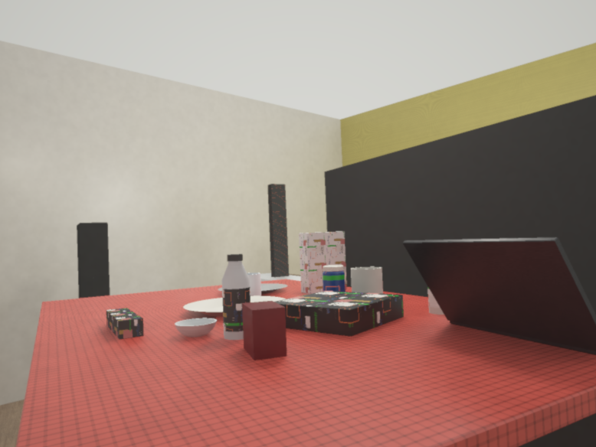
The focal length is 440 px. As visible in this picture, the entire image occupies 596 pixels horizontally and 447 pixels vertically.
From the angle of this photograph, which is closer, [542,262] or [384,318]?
[542,262]

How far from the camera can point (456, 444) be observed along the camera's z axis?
38.8 centimetres

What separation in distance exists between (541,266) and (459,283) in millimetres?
187

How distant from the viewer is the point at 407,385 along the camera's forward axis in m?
0.534

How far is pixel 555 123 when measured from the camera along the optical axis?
1168mm

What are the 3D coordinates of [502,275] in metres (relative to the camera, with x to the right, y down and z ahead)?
(0.317, 0.080, 0.678)

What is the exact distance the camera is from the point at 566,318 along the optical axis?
2.059 feet

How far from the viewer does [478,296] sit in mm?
758

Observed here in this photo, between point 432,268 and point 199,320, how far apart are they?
0.480 meters

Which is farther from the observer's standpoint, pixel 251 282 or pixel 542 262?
pixel 251 282

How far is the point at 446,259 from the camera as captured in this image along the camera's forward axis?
768 millimetres

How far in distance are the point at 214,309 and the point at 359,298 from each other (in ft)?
1.418

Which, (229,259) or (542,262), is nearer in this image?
(542,262)

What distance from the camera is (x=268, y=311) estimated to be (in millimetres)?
684

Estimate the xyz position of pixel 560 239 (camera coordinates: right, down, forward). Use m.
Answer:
(0.697, 0.042, 1.163)

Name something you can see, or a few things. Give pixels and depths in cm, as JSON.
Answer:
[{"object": "box", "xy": [319, 256], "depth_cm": 146.8}, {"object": "block", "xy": [264, 330], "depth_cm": 68.1}, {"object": "bottle", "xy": [234, 296], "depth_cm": 82.4}, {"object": "jar", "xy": [333, 278], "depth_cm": 121.8}]

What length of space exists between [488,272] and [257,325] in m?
0.376

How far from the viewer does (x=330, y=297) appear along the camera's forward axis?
0.981 m
